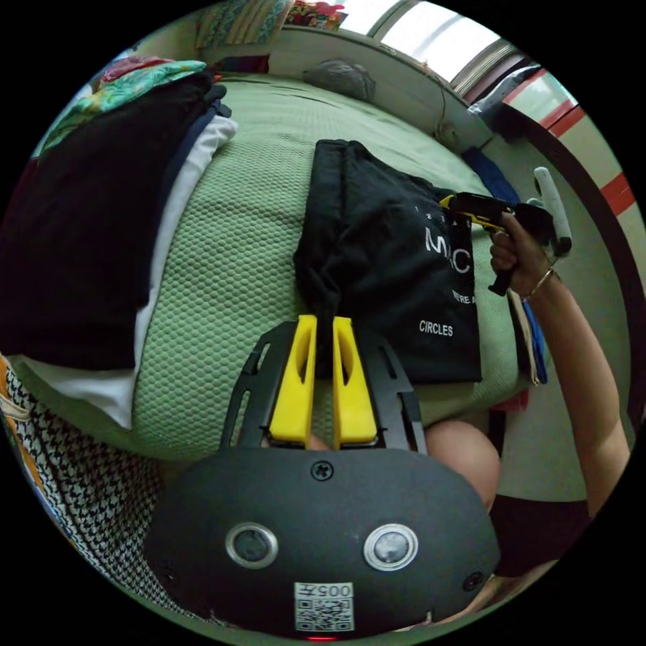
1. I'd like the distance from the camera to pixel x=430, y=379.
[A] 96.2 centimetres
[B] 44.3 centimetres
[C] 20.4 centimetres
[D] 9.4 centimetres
[C] 20.4 centimetres
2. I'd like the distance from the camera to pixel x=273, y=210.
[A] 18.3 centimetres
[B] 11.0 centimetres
[A] 18.3 centimetres
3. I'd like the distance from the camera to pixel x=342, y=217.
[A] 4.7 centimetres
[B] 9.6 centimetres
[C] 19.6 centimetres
[C] 19.6 centimetres
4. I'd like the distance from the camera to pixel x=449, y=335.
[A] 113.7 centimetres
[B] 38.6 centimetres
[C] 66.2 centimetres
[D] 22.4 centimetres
[D] 22.4 centimetres
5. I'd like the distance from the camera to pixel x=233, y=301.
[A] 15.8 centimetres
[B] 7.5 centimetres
[A] 15.8 centimetres
